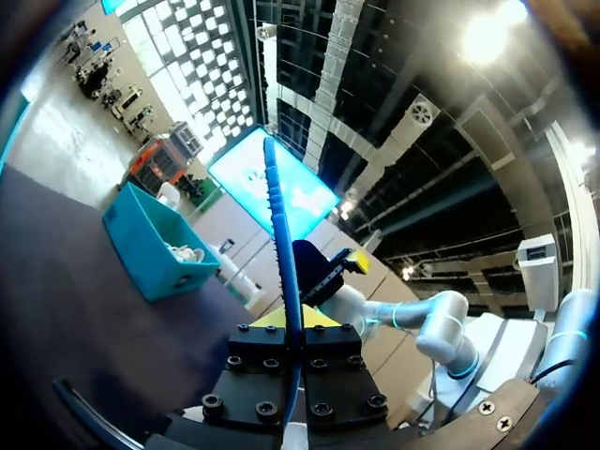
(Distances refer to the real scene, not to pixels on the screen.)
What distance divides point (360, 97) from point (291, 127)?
137.46 inches

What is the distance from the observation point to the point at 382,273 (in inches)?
86.09

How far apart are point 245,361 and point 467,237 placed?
608.7 centimetres

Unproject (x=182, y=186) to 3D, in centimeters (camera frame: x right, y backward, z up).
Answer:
(-448.8, -661.4, 168.1)

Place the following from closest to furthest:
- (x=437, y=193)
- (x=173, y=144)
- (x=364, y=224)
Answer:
(x=173, y=144) → (x=437, y=193) → (x=364, y=224)

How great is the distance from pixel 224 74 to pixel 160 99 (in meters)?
2.366

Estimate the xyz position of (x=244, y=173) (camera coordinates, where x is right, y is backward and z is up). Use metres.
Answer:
(-0.460, -1.598, 0.473)

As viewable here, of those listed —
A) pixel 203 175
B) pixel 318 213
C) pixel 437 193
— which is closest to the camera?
pixel 318 213

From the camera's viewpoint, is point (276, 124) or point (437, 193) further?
point (276, 124)

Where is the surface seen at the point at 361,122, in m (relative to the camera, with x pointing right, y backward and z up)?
(1.701, -4.610, 2.895)

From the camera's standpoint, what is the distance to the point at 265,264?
7.496 ft

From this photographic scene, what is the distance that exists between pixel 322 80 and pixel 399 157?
2931mm

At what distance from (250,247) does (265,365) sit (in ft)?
8.050

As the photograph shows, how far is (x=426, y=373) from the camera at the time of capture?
1.798 m

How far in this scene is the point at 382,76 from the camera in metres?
3.108

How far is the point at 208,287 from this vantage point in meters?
0.785

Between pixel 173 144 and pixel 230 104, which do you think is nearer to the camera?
pixel 173 144

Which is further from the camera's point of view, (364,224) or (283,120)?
(364,224)

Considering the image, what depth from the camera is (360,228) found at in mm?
7728

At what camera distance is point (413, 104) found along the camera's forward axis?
3.043 m

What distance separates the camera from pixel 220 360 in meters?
0.406

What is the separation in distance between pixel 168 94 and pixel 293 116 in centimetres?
443.5

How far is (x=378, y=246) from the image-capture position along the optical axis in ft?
24.456
